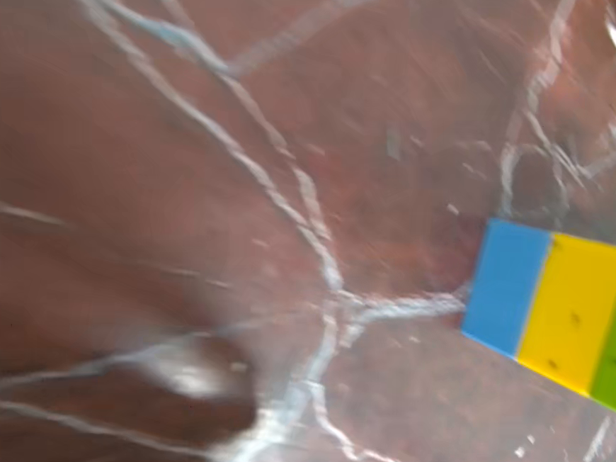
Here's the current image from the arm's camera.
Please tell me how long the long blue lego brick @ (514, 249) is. 3.2cm, roughly.
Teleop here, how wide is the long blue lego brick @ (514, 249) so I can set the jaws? Something like 1.7cm.
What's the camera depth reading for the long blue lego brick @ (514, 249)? I'd estimate 12.6cm.
